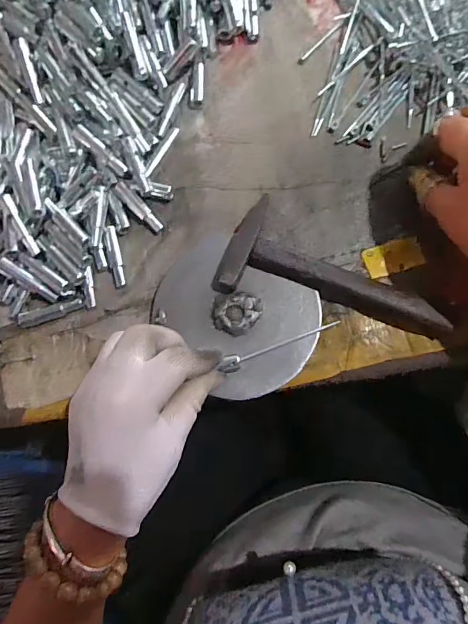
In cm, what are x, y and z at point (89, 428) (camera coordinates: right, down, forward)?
(-9.2, 7.4, 27.5)

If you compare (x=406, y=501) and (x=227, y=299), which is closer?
(x=227, y=299)

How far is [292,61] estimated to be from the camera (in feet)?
1.266

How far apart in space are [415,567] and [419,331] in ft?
0.553

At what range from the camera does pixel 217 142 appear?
0.369 metres

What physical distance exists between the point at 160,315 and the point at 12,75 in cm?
25.8

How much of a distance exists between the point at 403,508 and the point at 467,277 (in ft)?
0.718

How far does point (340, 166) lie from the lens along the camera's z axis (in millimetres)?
364

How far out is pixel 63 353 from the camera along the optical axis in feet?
1.156

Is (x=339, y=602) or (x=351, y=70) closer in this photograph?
(x=339, y=602)

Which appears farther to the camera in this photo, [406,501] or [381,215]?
[406,501]

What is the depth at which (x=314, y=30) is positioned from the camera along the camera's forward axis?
0.388m

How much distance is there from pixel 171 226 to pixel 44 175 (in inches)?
4.32

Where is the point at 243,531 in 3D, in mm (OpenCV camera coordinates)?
(9, 211, 418)

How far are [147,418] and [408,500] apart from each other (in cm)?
28.1

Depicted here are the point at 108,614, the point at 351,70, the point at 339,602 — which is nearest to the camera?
the point at 339,602

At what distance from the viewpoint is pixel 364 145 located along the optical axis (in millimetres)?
364

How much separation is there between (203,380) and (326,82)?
0.276m

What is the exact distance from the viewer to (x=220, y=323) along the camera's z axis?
1.093ft

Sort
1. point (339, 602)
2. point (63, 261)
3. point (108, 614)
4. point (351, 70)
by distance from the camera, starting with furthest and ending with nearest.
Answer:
point (108, 614) → point (351, 70) → point (63, 261) → point (339, 602)

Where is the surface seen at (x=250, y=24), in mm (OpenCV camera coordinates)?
(15, -252, 381)

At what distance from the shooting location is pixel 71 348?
0.353 meters

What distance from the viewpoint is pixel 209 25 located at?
0.382 meters
